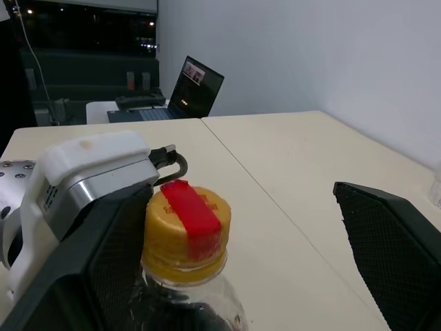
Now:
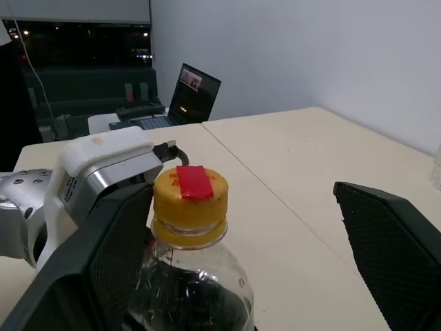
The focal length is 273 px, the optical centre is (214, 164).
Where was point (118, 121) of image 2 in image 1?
[117, 109]
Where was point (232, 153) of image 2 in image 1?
[230, 152]
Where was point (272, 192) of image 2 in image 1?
[268, 195]
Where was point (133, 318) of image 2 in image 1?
out of view
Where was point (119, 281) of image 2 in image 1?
on the gripper
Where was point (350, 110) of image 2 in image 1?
[353, 117]
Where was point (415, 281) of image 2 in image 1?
on the gripper
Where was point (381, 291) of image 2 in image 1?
on the gripper
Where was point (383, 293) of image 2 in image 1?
on the gripper
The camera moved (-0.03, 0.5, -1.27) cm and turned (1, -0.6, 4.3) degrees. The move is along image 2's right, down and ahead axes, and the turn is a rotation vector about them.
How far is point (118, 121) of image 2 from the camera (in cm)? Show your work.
In image 1: (117, 109)
Lens distortion: small
With the camera's turn undone = (117, 109) rotated by (-1, 0.6, -4.3) degrees = (117, 121)
Parallax in x = 117 - 118 = -1 px, too small to triangulate
Estimated depth ~ 95.1 cm
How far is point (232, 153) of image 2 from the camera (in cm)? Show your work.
In image 1: (230, 152)
Lens distortion: small
With the camera's turn undone = (230, 152) rotated by (-1, 0.6, -4.3) degrees = (232, 155)
Parallax in y = 155 - 153 = 2 px, too small to triangulate
Estimated depth ~ 54.7 cm
